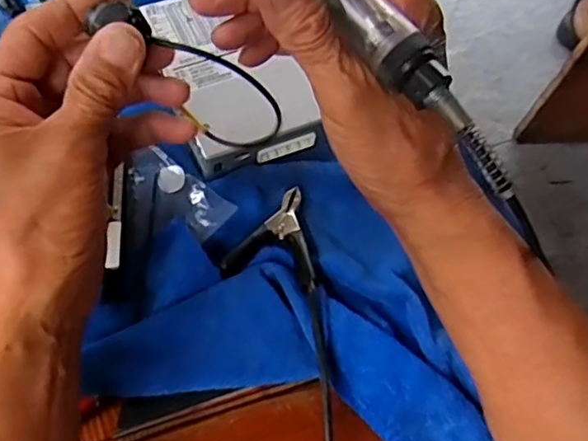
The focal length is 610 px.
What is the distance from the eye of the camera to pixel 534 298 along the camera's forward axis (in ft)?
0.930

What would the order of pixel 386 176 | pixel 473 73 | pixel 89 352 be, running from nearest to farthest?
pixel 386 176, pixel 89 352, pixel 473 73

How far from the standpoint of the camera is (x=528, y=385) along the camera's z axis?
0.294 m

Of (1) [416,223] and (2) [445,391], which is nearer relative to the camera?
(1) [416,223]

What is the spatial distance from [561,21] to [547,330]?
949 millimetres

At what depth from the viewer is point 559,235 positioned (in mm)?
891

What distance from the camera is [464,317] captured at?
0.304 m

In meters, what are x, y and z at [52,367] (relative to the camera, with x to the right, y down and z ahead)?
(-0.101, 0.062, 0.254)

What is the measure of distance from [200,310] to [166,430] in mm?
65

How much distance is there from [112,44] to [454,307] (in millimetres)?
201

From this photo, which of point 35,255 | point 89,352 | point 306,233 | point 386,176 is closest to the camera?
point 35,255

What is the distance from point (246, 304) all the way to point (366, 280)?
0.238 feet

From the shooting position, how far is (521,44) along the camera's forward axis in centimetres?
105.3

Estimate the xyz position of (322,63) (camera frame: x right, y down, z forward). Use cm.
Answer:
(1.2, -6.6, 25.9)

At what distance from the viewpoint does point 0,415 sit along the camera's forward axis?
236 millimetres

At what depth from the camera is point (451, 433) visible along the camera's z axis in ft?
1.077

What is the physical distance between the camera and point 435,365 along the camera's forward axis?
0.342m

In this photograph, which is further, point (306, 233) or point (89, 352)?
point (306, 233)

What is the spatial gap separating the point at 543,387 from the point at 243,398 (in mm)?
152

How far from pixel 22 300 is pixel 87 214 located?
0.042 meters

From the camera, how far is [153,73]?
0.293 metres

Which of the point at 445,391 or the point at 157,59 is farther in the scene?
the point at 445,391

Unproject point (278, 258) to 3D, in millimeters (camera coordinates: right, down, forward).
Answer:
(-10, 23, 367)
